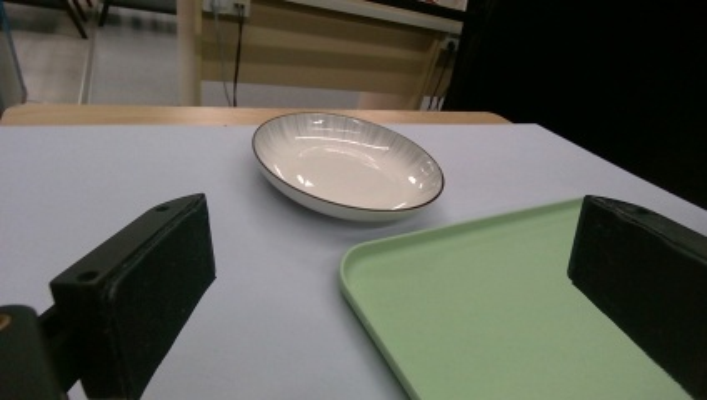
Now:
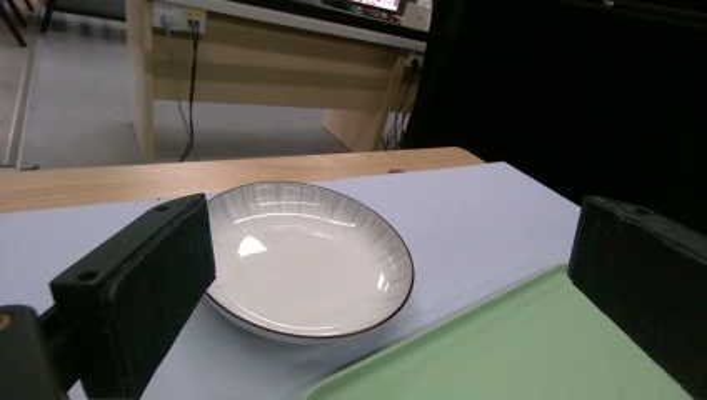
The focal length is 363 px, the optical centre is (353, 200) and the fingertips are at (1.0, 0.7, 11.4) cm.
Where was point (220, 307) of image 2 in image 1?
[278, 180]
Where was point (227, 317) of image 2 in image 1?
[282, 190]
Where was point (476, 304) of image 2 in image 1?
[499, 212]
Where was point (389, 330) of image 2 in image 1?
[420, 224]
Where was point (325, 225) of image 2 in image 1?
[367, 150]
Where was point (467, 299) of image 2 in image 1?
[492, 214]
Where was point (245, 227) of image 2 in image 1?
[298, 145]
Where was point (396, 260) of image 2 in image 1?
[428, 173]
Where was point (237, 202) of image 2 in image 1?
[291, 125]
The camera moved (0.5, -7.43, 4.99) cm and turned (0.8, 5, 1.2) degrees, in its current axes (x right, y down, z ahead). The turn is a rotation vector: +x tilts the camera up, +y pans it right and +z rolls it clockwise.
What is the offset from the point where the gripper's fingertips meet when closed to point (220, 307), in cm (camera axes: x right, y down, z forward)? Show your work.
Match in image 1: (278, 180)
Lens distortion: small
Corrected for the turn = (278, 180) rotated by (-0.8, -5, -1.2) degrees = (244, 187)
Disparity in y = 187 - 307 = -120 px
Pixels from centre = 187 - 200 = -13 px
Depth = (focal length * move down - pixels from centre * move ahead) / disparity = (363 * (-7.43) - (-13) * 4.99) / (-120) = (-2697.09 - (-64.87)) / (-120) = -2632.22 / (-120) = 21.9 cm
Right of the camera = (x - centre x) * depth / focal length = (220 - 353) * 21.9 / 363 = -8.0 cm
Down from the camera = (y - centre y) * depth / focal length = (307 - 200) * 21.9 / 363 = 6.5 cm
From the fingertips = (right, down, depth) - fingertips = (-8.0, 6.5, 21.9) - (1.0, 0.7, 11.4) = (-9.0, 5.8, 10.5) cm
Between the fingers? no
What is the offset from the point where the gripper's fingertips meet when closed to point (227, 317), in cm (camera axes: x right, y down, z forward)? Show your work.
Match in image 1: (282, 190)
Lens distortion: small
Corrected for the turn = (282, 190) rotated by (-0.8, -5, -1.2) degrees = (248, 197)
Disparity in y = 197 - 317 = -120 px
Pixels from centre = 197 - 200 = -3 px
Depth = (focal length * move down - pixels from centre * move ahead) / disparity = (363 * (-7.43) - (-3) * 4.99) / (-120) = (-2697.09 - (-14.97)) / (-120) = -2682.12 / (-120) = 22.4 cm
Right of the camera = (x - centre x) * depth / focal length = (227 - 353) * 22.4 / 363 = -7.8 cm
Down from the camera = (y - centre y) * depth / focal length = (317 - 200) * 22.4 / 363 = 7.2 cm
From the fingertips = (right, down, depth) - fingertips = (-7.8, 7.2, 22.4) - (1.0, 0.7, 11.4) = (-8.8, 6.5, 11.0) cm
Between the fingers? no
